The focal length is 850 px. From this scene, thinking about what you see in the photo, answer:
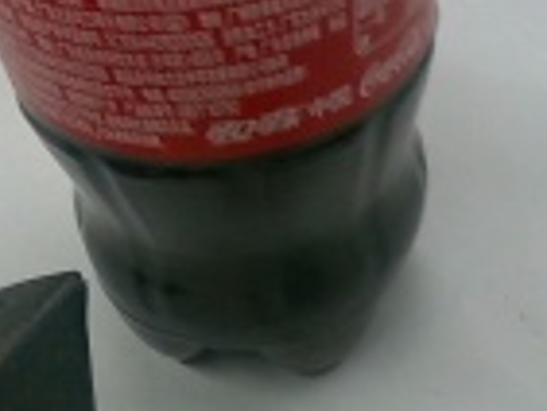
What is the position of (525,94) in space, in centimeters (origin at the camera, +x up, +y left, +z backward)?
(2.5, -5.8, -19.1)

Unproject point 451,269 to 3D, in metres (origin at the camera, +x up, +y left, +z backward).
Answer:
(-0.013, -0.035, -0.162)

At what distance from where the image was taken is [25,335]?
0.267 feet

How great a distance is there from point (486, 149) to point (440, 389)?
2.38 inches

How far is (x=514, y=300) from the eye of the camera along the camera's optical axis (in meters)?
0.16

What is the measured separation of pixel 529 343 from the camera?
14.9cm

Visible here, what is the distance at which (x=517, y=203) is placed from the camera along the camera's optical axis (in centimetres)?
17.1

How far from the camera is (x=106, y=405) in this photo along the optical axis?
0.15 meters

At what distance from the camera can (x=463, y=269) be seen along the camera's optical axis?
0.16m

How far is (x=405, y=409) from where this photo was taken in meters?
0.14

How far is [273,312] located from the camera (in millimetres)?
130

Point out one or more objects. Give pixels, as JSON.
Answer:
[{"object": "bottle", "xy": [238, 91]}]
